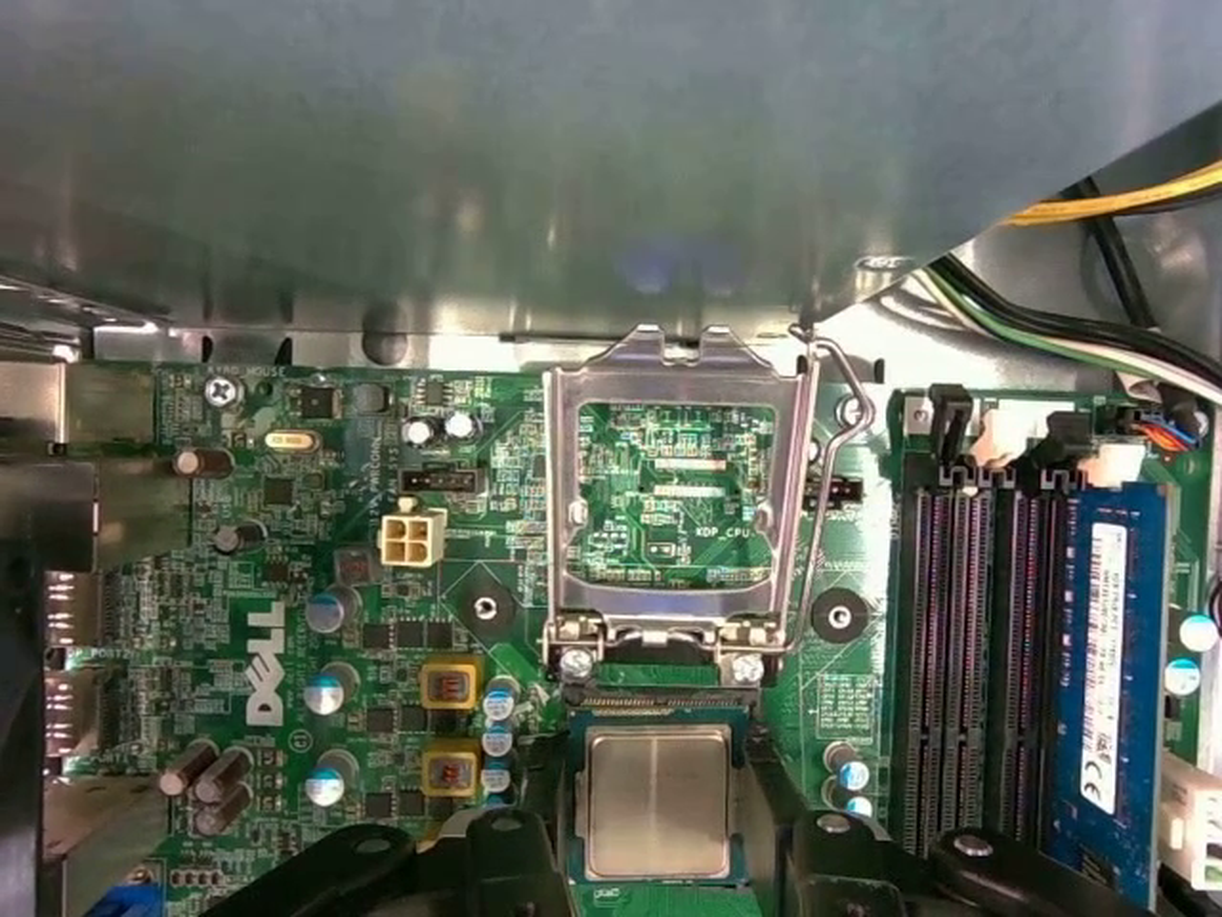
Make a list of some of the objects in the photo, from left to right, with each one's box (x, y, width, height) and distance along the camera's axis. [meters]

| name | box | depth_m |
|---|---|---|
| green motherboard | [67, 365, 1144, 552] | 0.159 |
| cylindrical capacitor | [158, 739, 62, 58] | 0.153 |
| cylindrical capacitor | [172, 447, 63, 33] | 0.152 |
| cylindrical capacitor | [193, 745, 59, 59] | 0.154 |
| cylindrical capacitor | [193, 783, 59, 54] | 0.148 |
| cylindrical capacitor | [212, 520, 55, 36] | 0.151 |
| cylindrical capacitor | [304, 663, 55, 53] | 0.152 |
| cylindrical capacitor | [306, 749, 53, 59] | 0.153 |
| cylindrical capacitor | [306, 585, 55, 49] | 0.151 |
| cylindrical capacitor | [401, 416, 40, 33] | 0.146 |
| cylindrical capacitor | [445, 411, 36, 30] | 0.150 |
| cylindrical capacitor | [479, 760, 33, 35] | 0.153 |
| cylindrical capacitor | [481, 674, 38, 48] | 0.153 |
| cylindrical capacitor | [481, 722, 33, 36] | 0.152 |
| metal CPU socket bracket | [544, 325, 273, 332] | 0.132 |
| cylindrical capacitor | [823, 741, 48, 52] | 0.159 |
| yellow cable | [1006, 162, 216, 63] | 0.128 |
| blue RAM module | [1048, 483, 124, 424] | 0.140 |
| black cable | [1067, 178, 90, 151] | 0.168 |

